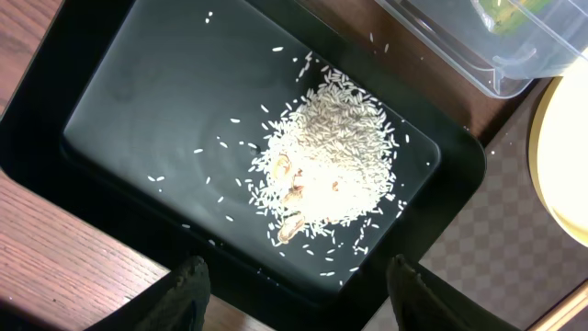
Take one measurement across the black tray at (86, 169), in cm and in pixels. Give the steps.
Real span ≈ 27.5 cm
Opposite edges: (49, 31), (427, 246)
Span in pixels = √((427 - 49)² + (246 - 31)²) = 435 px
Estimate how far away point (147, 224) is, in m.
0.22
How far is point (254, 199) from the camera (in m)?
0.23
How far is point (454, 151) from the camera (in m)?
0.22
